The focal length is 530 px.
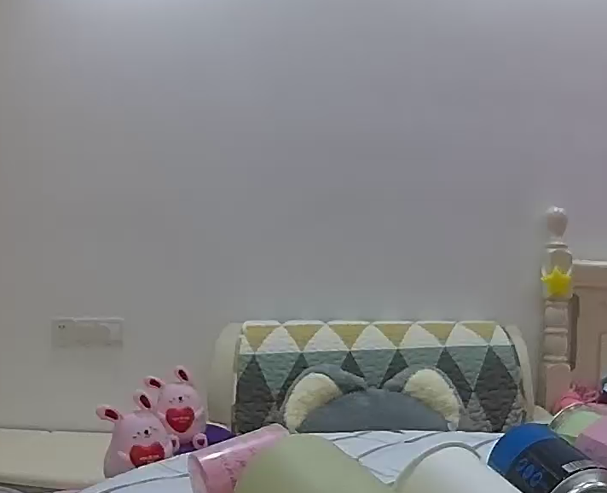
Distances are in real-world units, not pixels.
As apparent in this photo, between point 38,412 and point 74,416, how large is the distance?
13.6 cm

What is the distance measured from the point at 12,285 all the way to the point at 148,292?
18.95 inches

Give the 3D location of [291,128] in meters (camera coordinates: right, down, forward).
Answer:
(-0.033, -0.317, 1.384)

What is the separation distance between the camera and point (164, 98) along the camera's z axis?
1429mm

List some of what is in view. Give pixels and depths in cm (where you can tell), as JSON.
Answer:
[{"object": "triangle-patterned cover", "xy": [383, 374], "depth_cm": 112.1}, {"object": "pink cup", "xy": [229, 480]}, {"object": "blue can", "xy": [557, 476], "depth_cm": 24.3}]

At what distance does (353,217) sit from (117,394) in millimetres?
813

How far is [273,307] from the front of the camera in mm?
1356

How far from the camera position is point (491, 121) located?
4.368 ft

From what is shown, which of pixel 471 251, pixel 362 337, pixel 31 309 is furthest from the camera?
pixel 31 309

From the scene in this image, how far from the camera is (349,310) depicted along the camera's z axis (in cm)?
133.3

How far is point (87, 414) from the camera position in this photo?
1396mm

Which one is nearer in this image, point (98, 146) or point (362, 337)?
point (362, 337)

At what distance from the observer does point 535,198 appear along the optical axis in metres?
1.303

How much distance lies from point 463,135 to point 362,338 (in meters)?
0.602

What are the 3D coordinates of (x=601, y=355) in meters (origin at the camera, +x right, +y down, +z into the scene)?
(0.790, 0.257, 1.219)

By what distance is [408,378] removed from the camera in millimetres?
1048

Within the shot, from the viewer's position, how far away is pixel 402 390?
1023 mm

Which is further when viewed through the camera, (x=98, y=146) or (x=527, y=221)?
(x=98, y=146)
